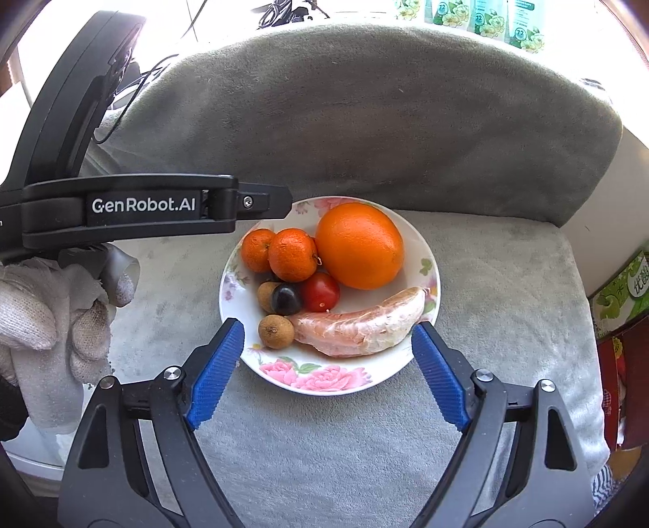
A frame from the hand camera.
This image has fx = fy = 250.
Is the dark fruit at (284, 299) more than 0.9 centimetres wide from edge to edge? (yes/no)
yes

In camera-relative terms, what left/right, up/down and forward/back movement carries the plate at (298, 369) to the position of the dark fruit at (284, 299)?
1.1 centimetres left, then 4.9 centimetres up, then 1.4 centimetres forward

